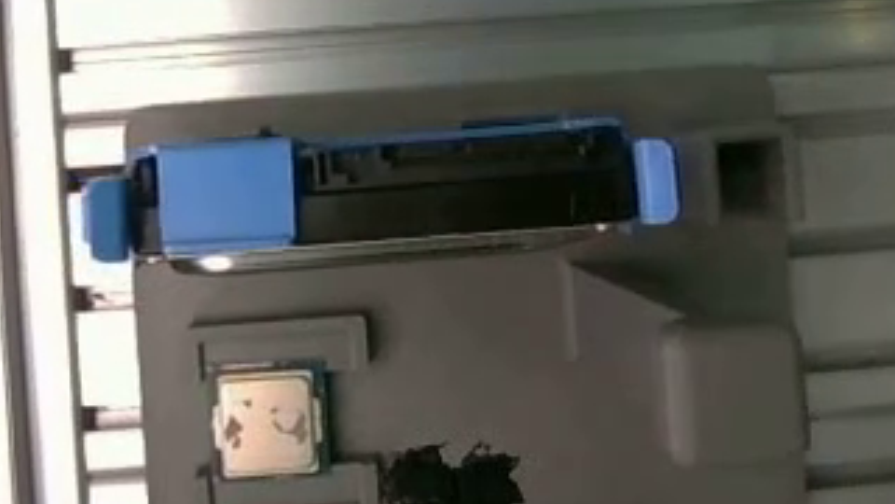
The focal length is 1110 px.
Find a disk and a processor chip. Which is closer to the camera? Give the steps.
Disk: pixel (387, 197), depth ~ 21.7 cm
Processor chip: pixel (267, 418), depth ~ 34.8 cm
Comparison: 21.7 < 34.8
Closer: disk
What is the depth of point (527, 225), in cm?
21.8
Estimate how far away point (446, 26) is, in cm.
37.4
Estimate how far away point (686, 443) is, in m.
0.228
